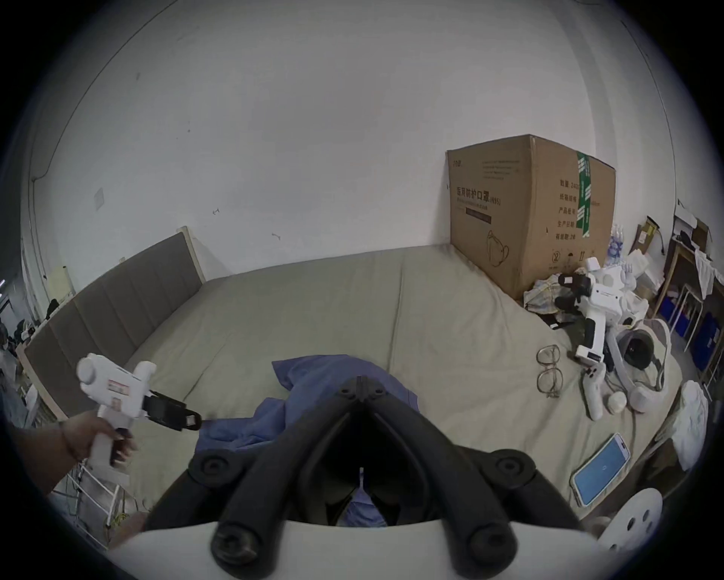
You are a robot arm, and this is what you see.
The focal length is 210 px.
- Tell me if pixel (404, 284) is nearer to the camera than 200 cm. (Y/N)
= Y.
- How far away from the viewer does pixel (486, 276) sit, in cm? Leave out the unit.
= 70.6
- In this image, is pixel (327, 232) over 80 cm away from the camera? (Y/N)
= Y.
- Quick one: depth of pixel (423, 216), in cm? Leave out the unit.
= 103.0
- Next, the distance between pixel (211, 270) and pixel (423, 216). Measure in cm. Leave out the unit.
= 129.4
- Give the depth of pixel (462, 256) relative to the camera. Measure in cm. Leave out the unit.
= 90.0
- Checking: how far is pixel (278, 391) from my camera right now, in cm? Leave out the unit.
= 40.1
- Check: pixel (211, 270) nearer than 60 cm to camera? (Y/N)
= N.
